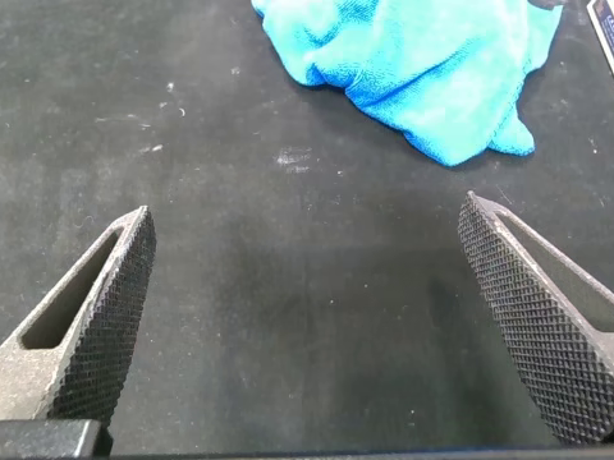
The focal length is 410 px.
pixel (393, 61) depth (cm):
21.4
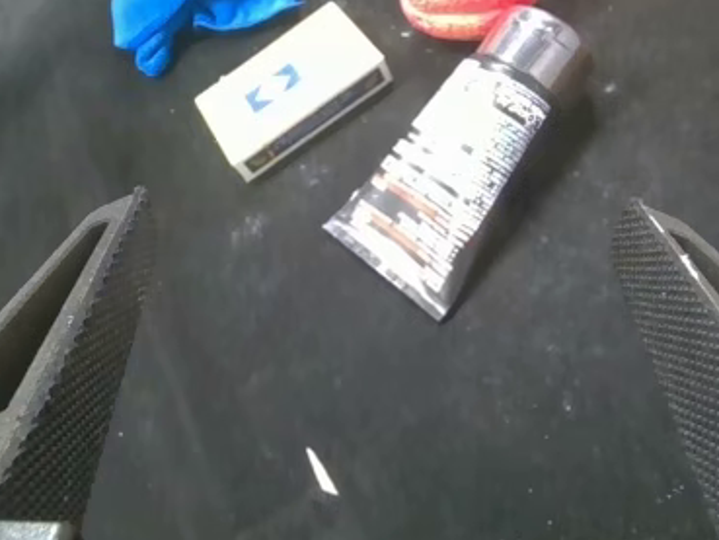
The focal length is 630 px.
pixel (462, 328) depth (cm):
26.4
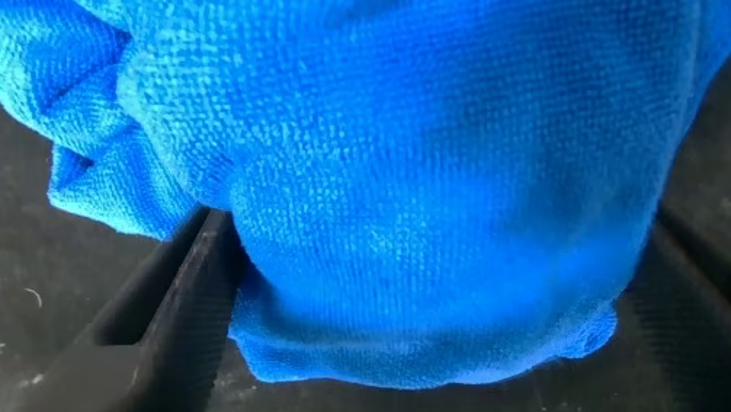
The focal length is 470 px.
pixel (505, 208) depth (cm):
7.5
